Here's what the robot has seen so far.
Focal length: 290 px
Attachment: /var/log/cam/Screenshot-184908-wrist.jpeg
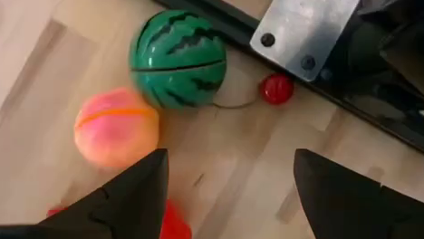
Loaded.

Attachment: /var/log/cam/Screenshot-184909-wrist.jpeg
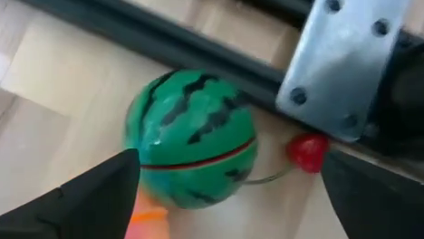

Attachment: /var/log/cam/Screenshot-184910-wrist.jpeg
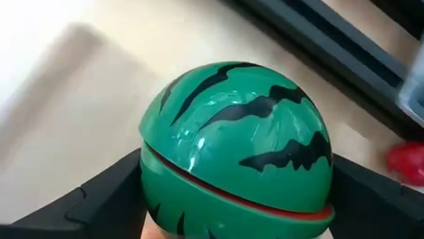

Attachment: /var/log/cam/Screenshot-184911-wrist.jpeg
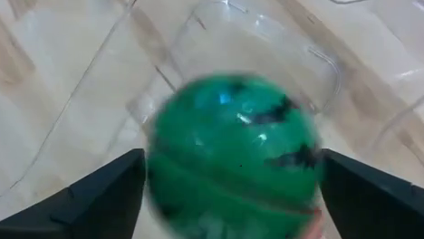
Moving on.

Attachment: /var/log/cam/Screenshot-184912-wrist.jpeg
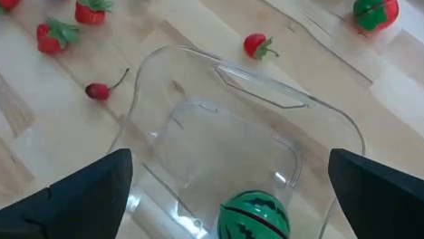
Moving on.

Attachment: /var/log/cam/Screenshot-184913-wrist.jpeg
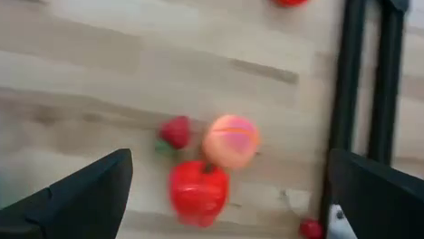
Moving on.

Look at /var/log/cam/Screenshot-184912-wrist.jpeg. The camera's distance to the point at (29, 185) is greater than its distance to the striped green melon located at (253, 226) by 0.073m.
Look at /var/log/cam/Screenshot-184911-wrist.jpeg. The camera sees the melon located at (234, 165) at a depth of 0.089m.
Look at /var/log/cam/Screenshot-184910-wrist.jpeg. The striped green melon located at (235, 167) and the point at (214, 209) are 0.011m apart.
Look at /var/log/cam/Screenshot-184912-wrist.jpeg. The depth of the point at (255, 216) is 0.235m.
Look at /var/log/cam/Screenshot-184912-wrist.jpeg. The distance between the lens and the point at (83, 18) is 0.324m.
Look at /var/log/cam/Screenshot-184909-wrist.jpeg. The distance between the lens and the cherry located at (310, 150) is 0.161m.
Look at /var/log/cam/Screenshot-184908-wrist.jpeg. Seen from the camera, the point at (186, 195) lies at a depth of 0.223m.
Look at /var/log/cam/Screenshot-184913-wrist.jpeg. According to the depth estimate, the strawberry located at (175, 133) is 0.284m from the camera.
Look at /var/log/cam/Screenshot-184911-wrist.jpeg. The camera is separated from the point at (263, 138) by 0.090m.
